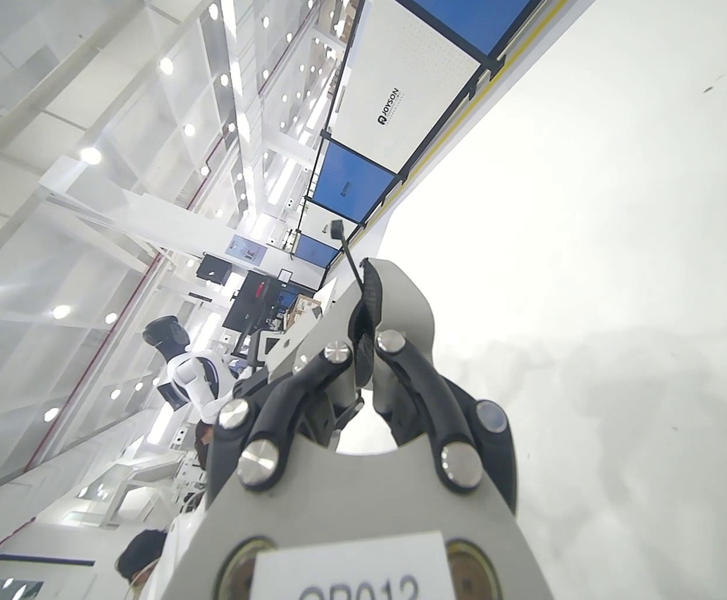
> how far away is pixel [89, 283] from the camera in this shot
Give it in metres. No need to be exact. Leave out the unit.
4.98
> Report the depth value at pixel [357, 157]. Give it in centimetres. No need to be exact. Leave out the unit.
283
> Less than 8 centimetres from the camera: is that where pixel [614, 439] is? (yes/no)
no
